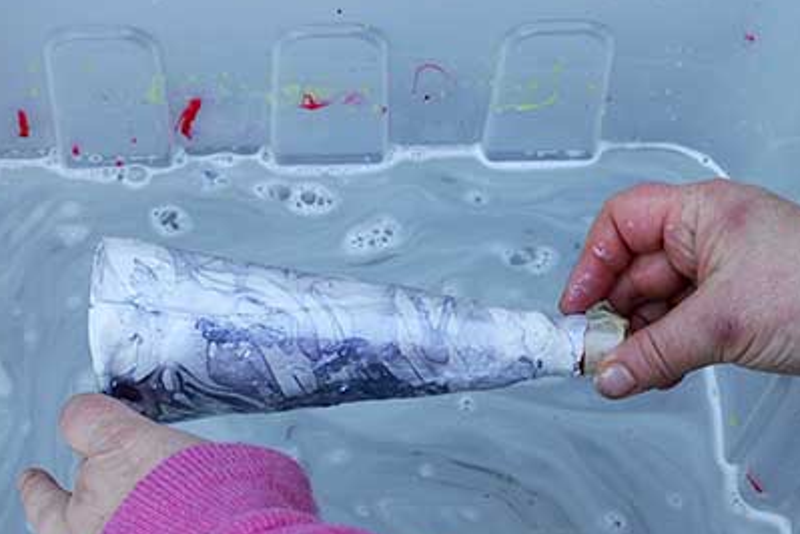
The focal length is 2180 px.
camera-to-marbled paper cone at 303,336 distance: 97.8 cm
camera-to-point 746,270 distance: 89.7 cm
camera-to-point 518,520 distance: 104.8 cm
camera-to-point 540,227 distance: 112.5 cm
camera-to-point 291,169 distance: 113.0 cm
d(the marbled paper cone at 303,336, point 746,270): 20.5 cm
